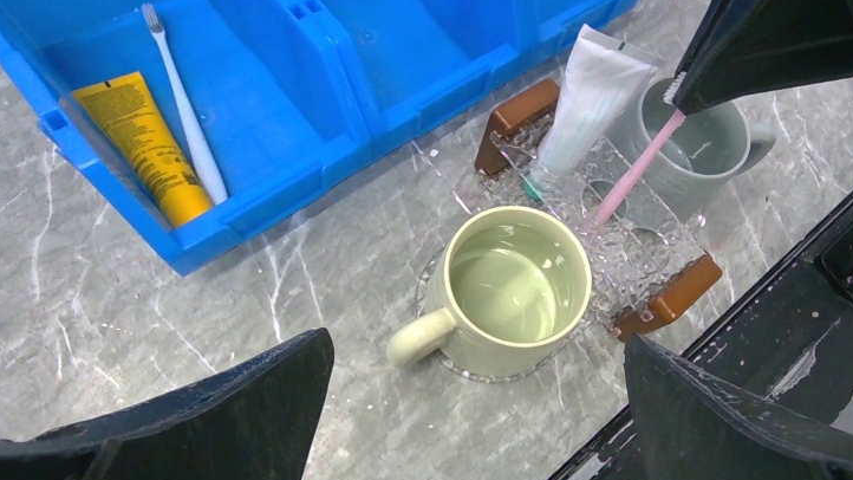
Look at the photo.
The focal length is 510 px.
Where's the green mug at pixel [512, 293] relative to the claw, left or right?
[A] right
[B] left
[A]
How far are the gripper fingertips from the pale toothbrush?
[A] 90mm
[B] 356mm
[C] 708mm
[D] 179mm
[B]
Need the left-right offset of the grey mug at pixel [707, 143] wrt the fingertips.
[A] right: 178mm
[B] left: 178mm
[A]
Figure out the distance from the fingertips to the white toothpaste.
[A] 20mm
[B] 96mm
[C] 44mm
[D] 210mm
[D]
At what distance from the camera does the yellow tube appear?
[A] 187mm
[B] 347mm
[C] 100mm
[B]
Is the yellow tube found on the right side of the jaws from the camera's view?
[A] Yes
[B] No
[B]
